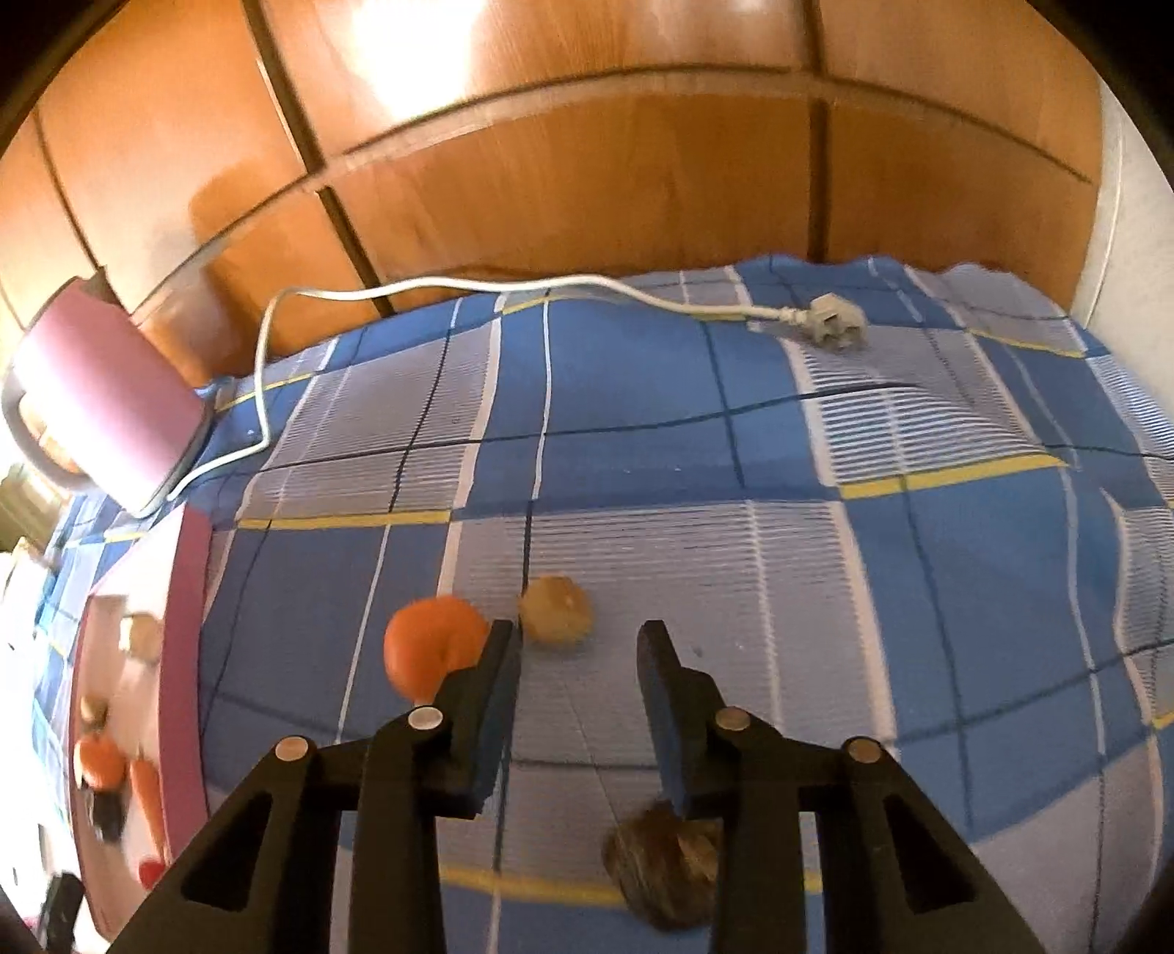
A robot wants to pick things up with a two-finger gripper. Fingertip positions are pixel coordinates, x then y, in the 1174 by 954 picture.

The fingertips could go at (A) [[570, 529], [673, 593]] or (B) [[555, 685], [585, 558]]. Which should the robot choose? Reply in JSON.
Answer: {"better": "B", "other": "misses"}

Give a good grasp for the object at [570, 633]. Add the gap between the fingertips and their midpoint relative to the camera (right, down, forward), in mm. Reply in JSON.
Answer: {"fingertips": [[506, 653], [610, 586]], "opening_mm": 46, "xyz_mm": [-7, 40, 162]}

